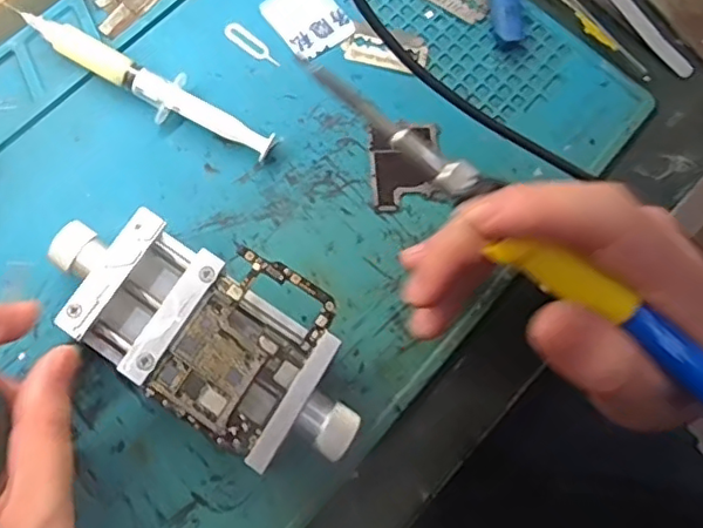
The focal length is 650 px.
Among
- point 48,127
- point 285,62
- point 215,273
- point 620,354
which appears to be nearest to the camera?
point 620,354

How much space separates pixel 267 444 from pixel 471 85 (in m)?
0.197

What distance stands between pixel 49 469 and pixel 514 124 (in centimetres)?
25.2

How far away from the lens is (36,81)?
0.283m

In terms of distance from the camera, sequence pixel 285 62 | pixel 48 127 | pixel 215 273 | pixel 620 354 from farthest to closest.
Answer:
pixel 285 62 > pixel 48 127 > pixel 215 273 > pixel 620 354

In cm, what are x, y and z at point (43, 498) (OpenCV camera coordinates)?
(-9.9, 7.4, 20.6)

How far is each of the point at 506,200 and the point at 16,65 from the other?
23.0cm

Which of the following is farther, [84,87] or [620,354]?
[84,87]

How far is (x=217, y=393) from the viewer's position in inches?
9.79

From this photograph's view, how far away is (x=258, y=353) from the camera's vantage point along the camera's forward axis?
10.01 inches

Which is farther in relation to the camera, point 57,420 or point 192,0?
point 192,0

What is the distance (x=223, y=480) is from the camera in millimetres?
271

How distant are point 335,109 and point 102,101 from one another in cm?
11.2

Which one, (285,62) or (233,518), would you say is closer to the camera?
(233,518)

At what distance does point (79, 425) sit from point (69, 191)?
0.100 m

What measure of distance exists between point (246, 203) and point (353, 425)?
0.105 m

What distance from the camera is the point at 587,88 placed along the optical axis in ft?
1.109

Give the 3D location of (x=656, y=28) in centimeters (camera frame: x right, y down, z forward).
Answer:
(15.5, -12.3, 35.2)

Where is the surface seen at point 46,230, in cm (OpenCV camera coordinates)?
(-13.6, -1.4, 27.3)

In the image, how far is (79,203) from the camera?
0.279 m

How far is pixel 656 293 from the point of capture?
22.7cm

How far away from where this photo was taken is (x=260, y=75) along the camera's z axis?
30.8 cm

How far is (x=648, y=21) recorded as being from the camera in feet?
1.143
